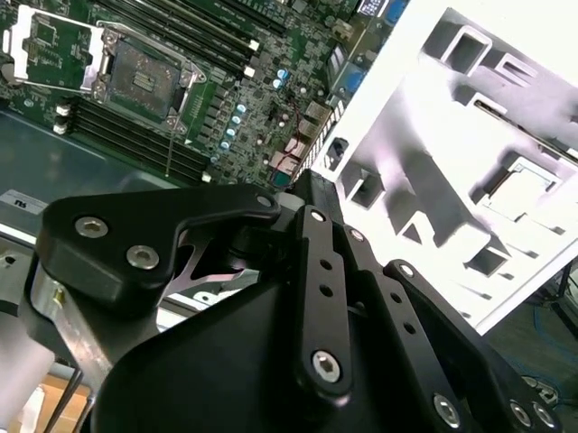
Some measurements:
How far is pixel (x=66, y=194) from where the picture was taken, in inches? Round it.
12 inches

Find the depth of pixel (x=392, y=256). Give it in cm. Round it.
45 centimeters

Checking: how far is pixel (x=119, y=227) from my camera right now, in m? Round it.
0.08 meters

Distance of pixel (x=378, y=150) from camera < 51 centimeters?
Yep

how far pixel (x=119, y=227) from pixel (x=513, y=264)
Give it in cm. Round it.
49 centimeters

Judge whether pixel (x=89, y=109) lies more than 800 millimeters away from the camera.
Nope

